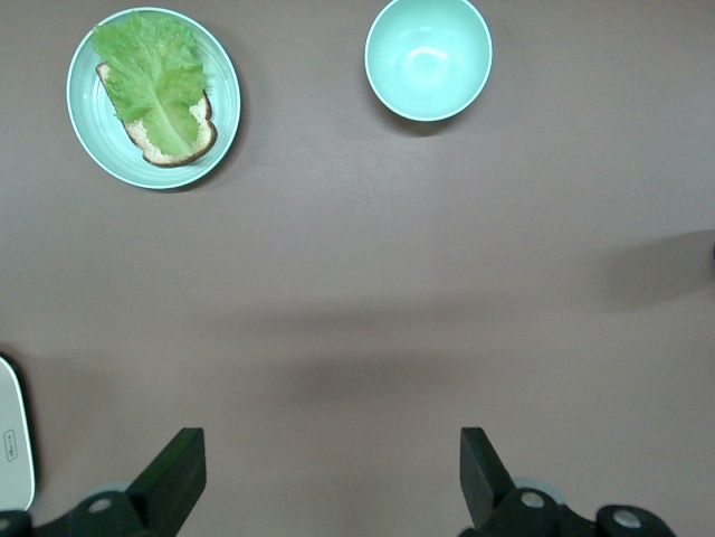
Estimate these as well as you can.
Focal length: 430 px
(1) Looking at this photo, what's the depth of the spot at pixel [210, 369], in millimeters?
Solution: 565 mm
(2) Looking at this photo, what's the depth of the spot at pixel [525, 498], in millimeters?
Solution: 105 mm
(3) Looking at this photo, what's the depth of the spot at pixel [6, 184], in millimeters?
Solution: 534 mm
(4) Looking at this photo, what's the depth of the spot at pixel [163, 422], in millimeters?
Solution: 576 mm
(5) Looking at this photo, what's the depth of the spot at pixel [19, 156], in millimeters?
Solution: 530 mm
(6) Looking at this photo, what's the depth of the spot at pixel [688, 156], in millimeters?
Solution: 521 mm
